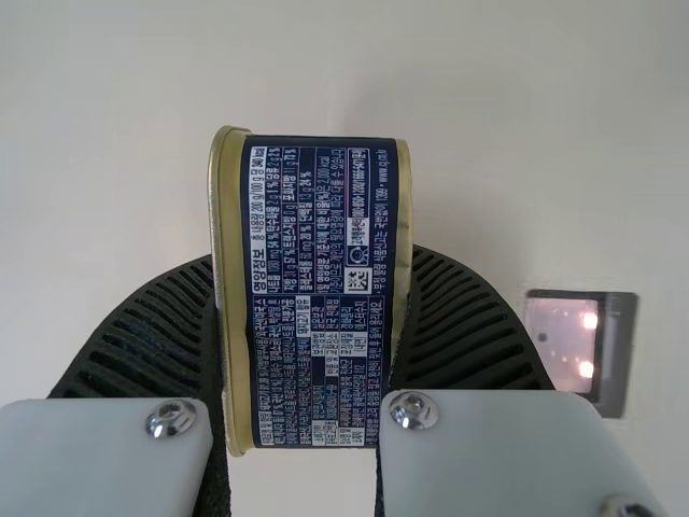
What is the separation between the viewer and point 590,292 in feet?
0.66

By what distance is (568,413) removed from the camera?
62 millimetres

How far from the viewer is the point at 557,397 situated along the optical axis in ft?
0.21

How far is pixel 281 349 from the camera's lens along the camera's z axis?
10.2cm

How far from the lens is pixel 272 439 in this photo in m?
0.11

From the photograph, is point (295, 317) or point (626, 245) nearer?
point (295, 317)

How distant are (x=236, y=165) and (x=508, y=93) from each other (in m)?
0.15

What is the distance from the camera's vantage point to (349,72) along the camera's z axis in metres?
0.20

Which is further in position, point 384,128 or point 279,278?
point 384,128

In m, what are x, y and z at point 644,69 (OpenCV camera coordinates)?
(0.137, -0.086, 0.192)

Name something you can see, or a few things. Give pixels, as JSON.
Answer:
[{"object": "lit scanner window", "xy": [562, 343]}]

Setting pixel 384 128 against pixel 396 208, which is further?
pixel 384 128

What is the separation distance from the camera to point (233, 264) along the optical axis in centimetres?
9.8

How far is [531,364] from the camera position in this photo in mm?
79

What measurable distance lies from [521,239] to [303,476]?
6.37 inches

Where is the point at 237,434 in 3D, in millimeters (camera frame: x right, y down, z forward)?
(-27, 44, 106)

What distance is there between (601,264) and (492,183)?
65mm

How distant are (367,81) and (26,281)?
0.20 m
